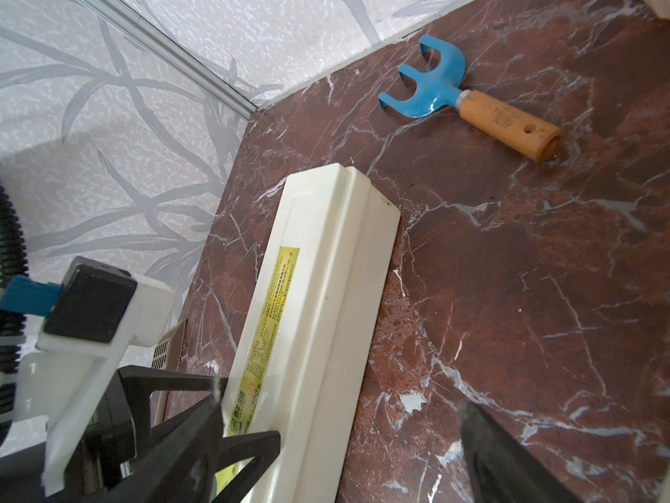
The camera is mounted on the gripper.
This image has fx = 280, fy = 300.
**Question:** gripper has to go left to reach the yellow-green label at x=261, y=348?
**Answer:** yes

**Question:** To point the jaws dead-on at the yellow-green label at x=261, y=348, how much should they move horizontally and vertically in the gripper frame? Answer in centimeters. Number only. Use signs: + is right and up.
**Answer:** -6.0, -7.1

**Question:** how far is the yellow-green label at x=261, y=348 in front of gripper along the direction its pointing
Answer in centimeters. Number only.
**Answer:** 10.2

